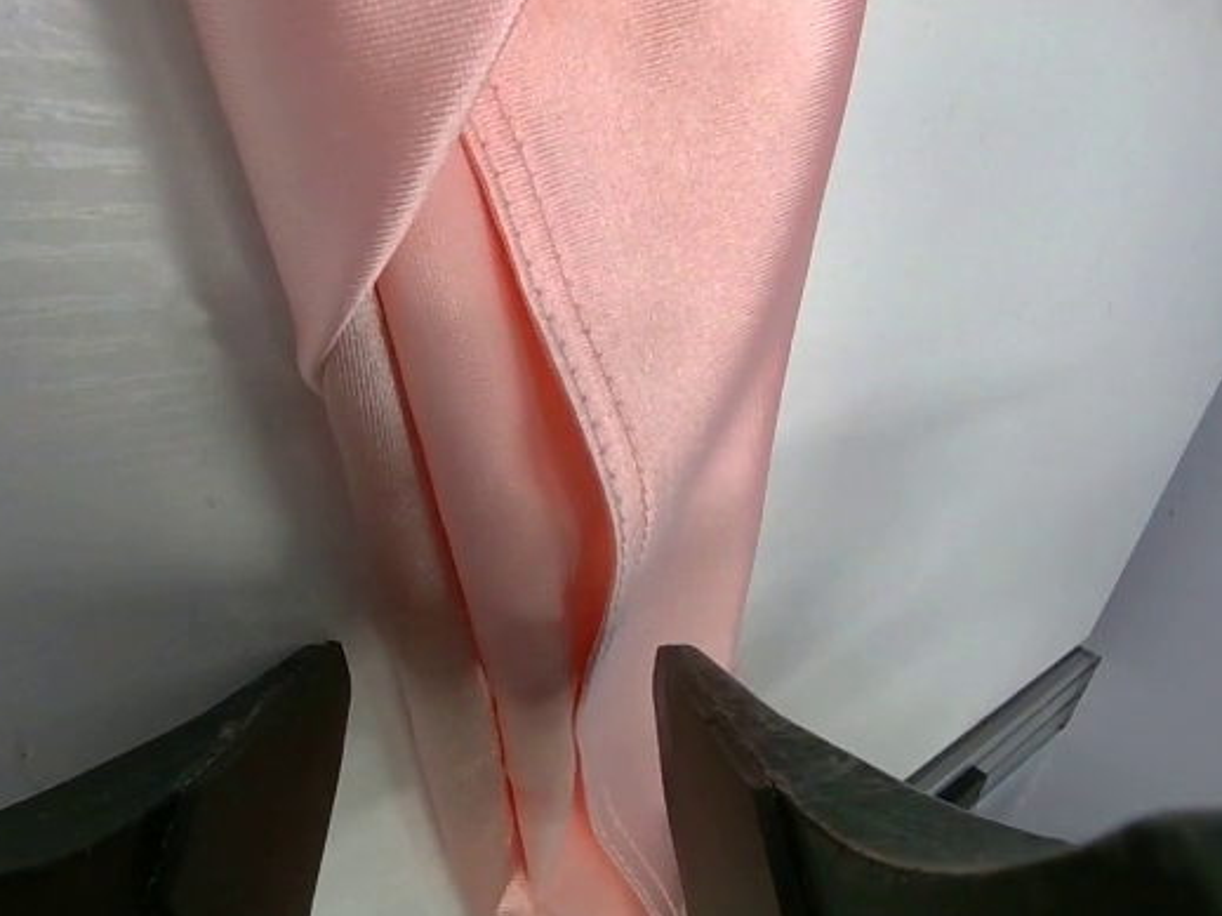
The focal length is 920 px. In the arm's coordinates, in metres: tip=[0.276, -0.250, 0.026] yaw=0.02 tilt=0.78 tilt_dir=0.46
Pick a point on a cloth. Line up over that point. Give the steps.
Cloth: at (535, 191)
Going straight down, the gripper lands at: (498, 659)
Offset right in the picture: about 0.008 m
Offset up in the picture: about 0.071 m
Picture right, in the arm's axes = (cos(yaw), sin(yaw)) = (cos(0.02), sin(0.02)) = (1.000, 0.020)
Picture up, in the arm's axes = (-sin(yaw), cos(yaw)) = (-0.020, 1.000)
Move = offset right * picture right + offset up * picture up = 0.008 * (1.000, 0.020) + 0.071 * (-0.020, 1.000) = (0.007, 0.071) m
Target = tip + move = (0.276, -0.250) + (0.007, 0.071) = (0.283, -0.179) m
Length of the move = sqrt(0.007^2 + 0.071^2) = 0.071 m
Lined up before the move (within 0.02 m)? 0.071 >= 0.02, so no
